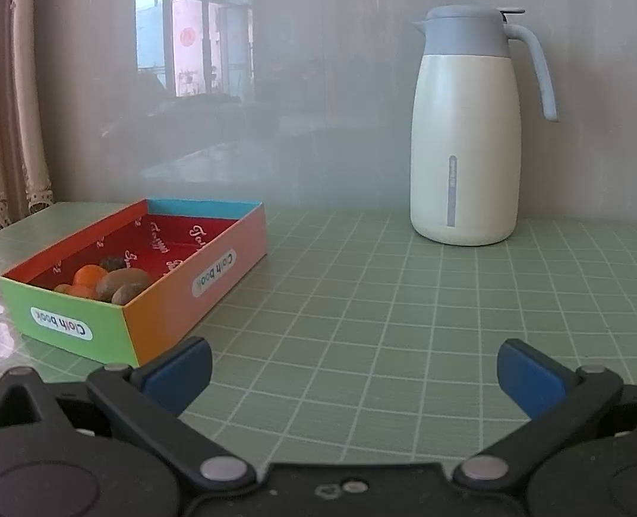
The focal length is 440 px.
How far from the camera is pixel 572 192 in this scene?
52.0 centimetres

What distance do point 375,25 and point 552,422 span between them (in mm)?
574

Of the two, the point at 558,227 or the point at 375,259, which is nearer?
the point at 375,259

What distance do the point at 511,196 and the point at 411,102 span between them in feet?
0.633

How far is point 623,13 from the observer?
1.334 feet

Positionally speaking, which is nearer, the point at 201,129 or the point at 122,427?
the point at 122,427

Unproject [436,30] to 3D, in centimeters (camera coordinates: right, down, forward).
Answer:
(12.3, -24.4, 41.7)

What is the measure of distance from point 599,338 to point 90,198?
34.24 inches

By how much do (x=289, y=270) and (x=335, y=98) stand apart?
0.902 feet

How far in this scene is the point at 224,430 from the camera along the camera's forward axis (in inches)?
9.65

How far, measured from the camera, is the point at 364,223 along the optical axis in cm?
56.1

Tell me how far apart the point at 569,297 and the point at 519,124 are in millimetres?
199

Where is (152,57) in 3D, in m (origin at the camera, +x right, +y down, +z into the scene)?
(-0.284, -0.331, 0.651)

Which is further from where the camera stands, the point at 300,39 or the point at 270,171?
the point at 270,171

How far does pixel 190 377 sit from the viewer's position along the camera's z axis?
0.383 feet

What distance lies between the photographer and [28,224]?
647mm

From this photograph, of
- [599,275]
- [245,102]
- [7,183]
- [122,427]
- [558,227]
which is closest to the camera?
[122,427]

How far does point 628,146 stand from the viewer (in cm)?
46.9

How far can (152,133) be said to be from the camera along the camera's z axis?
702 mm

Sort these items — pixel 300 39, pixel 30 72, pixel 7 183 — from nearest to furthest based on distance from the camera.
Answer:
1. pixel 300 39
2. pixel 30 72
3. pixel 7 183

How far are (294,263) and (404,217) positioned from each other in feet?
0.607

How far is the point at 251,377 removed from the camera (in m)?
0.291

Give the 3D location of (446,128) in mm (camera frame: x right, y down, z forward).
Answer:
(132, -135, 434)
